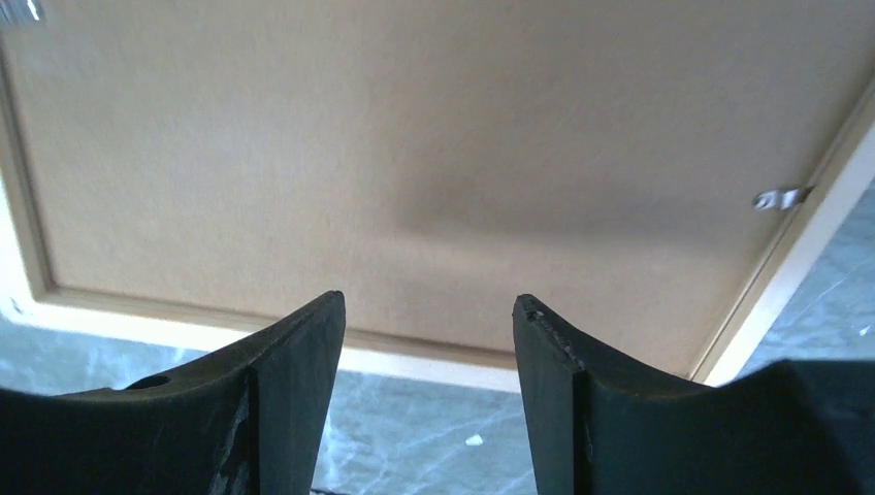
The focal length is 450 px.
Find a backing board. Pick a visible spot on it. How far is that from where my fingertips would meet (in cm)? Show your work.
Where the fingertips would meet: pixel (428, 301), depth ≈ 14.9 cm
Backing board: pixel (413, 134), depth ≈ 17.4 cm
Forward = object depth − fingertip depth = 17.4 − 14.9 = 2.5 cm
Right of the fingertips ≈ -0.7 cm
Down from the fingertips ≈ -6.2 cm
Straight-line distance = √(forward² + right² + down²) = √(2.5² + (-0.7)² + (-6.2)²) = 6.7 cm
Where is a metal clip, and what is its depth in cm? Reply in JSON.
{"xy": [776, 198], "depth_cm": 19.0}
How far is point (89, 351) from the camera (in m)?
0.226
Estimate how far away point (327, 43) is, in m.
0.158
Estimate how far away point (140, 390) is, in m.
0.068
